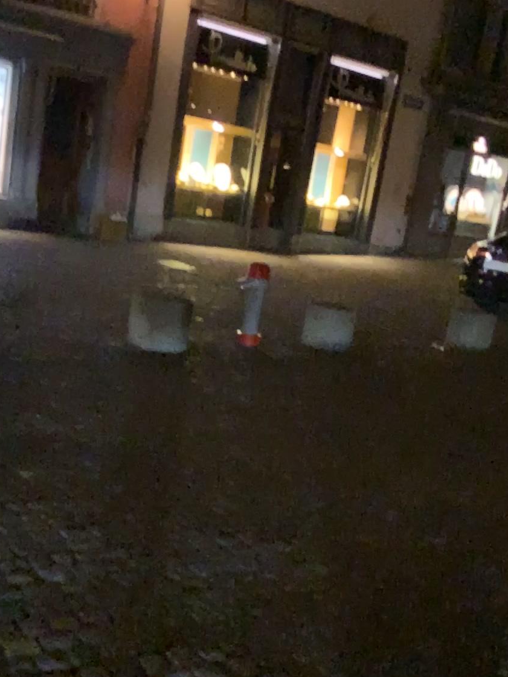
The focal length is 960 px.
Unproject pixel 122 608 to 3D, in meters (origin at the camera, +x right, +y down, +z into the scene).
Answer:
(-0.40, 0.83, 2.88)

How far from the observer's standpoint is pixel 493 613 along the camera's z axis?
10.7ft

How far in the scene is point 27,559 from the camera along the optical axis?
10.3 ft

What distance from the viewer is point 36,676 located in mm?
2411

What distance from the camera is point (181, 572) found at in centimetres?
321

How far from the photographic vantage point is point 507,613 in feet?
10.7

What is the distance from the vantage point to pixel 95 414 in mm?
4941

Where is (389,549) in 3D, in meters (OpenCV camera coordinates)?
(0.53, 0.83, 3.72)

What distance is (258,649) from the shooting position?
2.73m

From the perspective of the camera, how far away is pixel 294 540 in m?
3.67

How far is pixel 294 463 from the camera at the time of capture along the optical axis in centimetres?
469
